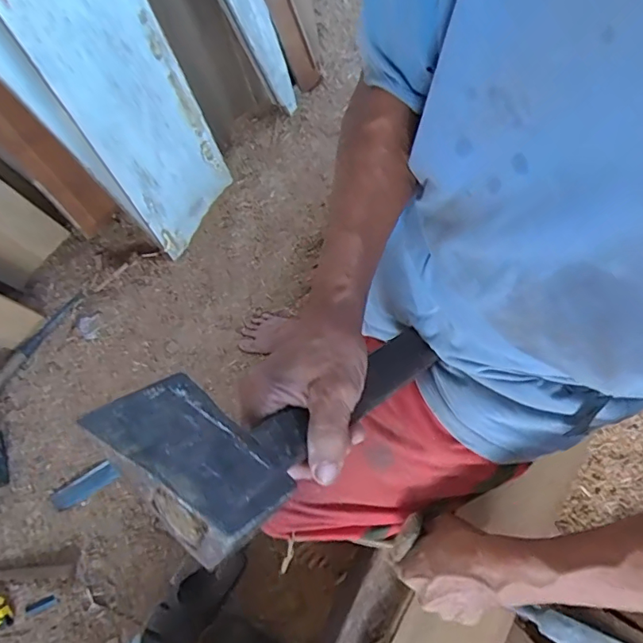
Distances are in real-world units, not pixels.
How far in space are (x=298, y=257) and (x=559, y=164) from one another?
114.3cm

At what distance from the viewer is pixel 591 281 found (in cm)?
27.9

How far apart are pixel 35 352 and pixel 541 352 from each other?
1.195m

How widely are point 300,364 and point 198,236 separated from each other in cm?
104.8

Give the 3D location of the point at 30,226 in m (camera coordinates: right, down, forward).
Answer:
(-0.713, -0.233, 1.203)

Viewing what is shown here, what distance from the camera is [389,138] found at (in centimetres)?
37.3

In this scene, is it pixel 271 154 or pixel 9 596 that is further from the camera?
pixel 271 154

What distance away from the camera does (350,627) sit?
0.557 m

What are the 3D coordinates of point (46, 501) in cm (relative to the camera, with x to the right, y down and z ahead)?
(-63.4, 41.4, 113.1)

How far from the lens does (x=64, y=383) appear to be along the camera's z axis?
117.9 cm

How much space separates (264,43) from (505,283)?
3.907 ft

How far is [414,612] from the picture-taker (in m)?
0.538

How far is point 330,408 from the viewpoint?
0.317 metres

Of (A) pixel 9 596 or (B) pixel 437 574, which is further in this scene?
(A) pixel 9 596

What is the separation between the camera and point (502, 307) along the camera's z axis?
0.356m

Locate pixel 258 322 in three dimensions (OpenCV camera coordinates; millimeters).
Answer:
(-169, 3, 1317)

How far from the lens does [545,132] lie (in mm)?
251

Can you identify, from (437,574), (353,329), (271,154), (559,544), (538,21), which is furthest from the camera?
(271,154)

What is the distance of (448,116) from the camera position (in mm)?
307

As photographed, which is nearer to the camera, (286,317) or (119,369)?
(119,369)

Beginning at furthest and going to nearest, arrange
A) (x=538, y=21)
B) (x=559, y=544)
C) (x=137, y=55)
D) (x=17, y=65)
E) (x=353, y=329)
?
1. (x=137, y=55)
2. (x=17, y=65)
3. (x=559, y=544)
4. (x=353, y=329)
5. (x=538, y=21)

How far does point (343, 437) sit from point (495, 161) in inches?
7.66

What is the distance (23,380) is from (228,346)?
0.489 meters
